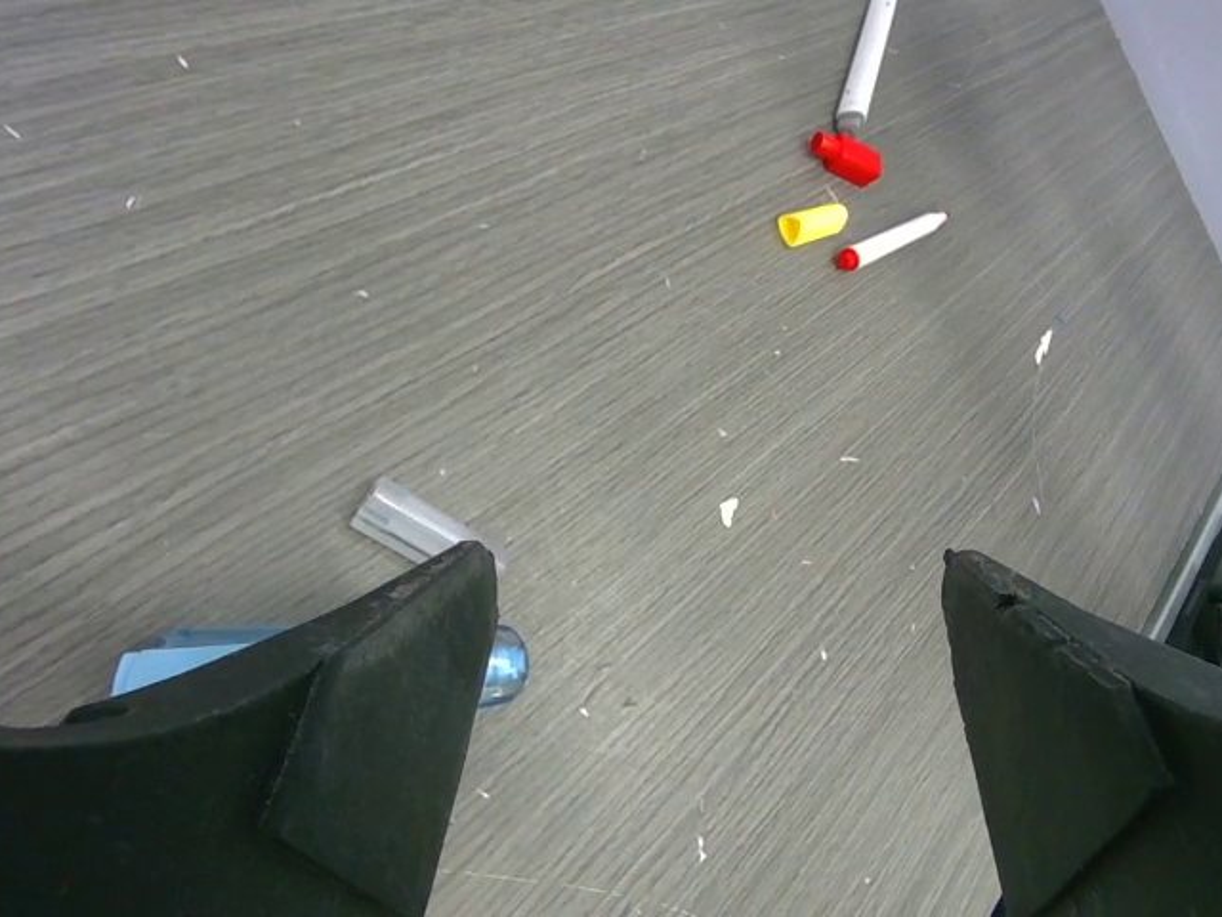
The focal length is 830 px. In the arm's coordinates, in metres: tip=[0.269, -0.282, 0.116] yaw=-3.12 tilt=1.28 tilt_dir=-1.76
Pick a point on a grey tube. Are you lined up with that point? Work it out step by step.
Grey tube: pixel (415, 522)
Spot straight below the gripper: (506, 627)
Gap right in the image ≈ -0.029 m
Gap up in the image ≈ 0.024 m
Image right, in the arm's axes = (cos(yaw), sin(yaw)) = (cos(-3.12), sin(-3.12)) = (-1.000, -0.022)
Image up, in the arm's axes = (-sin(yaw), cos(yaw)) = (0.022, -1.000)
Move = gap right · image right + gap up · image up = -0.029 · (-1.000, -0.022) + 0.024 · (0.022, -1.000) = (0.030, -0.023) m
New position = tip + move = (0.269, -0.282) + (0.030, -0.023) = (0.299, -0.305) m
Length of the move = √(0.030² + (-0.023)²) = 0.038 m
Lined up (within 0.02 m)? 0.038 ≥ 0.02, so no
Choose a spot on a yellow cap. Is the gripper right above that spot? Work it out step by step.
Yellow cap: pixel (810, 226)
Spot straight below the gripper: (506, 627)
Gap right in the image ≈ 0.103 m
Gap up in the image ≈ 0.165 m
Image right, in the arm's axes = (cos(yaw), sin(yaw)) = (cos(-3.12), sin(-3.12)) = (-1.000, -0.022)
Image up, in the arm's axes = (-sin(yaw), cos(yaw)) = (0.022, -1.000)
Move = gap right · image right + gap up · image up = 0.103 · (-1.000, -0.022) + 0.165 · (0.022, -1.000) = (-0.099, -0.167) m
New position = tip + move = (0.269, -0.282) + (-0.099, -0.167) = (0.170, -0.449) m
Length of the move = √((-0.099)² + (-0.167)²) = 0.194 m
Lined up (within 0.02 m)? 0.194 ≥ 0.02, so no
